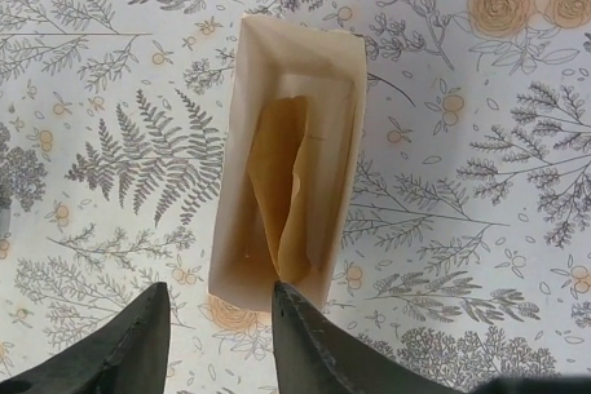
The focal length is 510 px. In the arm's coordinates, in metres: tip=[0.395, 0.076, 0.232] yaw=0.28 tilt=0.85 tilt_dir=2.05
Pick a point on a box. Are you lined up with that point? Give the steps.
Box: pixel (286, 60)
Where the gripper would land if it went straight down: (269, 257)
Offset right in the image: about 0.003 m
Offset up in the image: about 0.119 m
Image right, in the arm's axes = (cos(yaw), sin(yaw)) = (cos(0.28), sin(0.28)) = (0.961, 0.276)
Image up, in the arm's axes = (-sin(yaw), cos(yaw)) = (-0.276, 0.961)
Move = offset right * image right + offset up * image up = 0.003 * (0.961, 0.276) + 0.119 * (-0.276, 0.961) = (-0.030, 0.115) m
Goal = tip + move = (0.395, 0.076) + (-0.030, 0.115) = (0.365, 0.191) m
Distance to move = sqrt((-0.030)^2 + 0.115^2) = 0.119 m
Lined up (within 0.02 m)? 0.119 >= 0.02, so no
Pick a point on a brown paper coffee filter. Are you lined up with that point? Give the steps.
Brown paper coffee filter: pixel (277, 160)
Where the gripper would land if it went straight down: (269, 257)
Offset right in the image: about 0.001 m
Offset up in the image: about 0.053 m
Image right, in the arm's axes = (cos(yaw), sin(yaw)) = (cos(0.28), sin(0.28)) = (0.961, 0.276)
Image up, in the arm's axes = (-sin(yaw), cos(yaw)) = (-0.276, 0.961)
Move = offset right * image right + offset up * image up = 0.001 * (0.961, 0.276) + 0.053 * (-0.276, 0.961) = (-0.014, 0.051) m
Goal = tip + move = (0.395, 0.076) + (-0.014, 0.051) = (0.381, 0.127) m
Distance to move = sqrt((-0.014)^2 + 0.051^2) = 0.053 m
Lined up (within 0.02 m)? 0.053 >= 0.02, so no
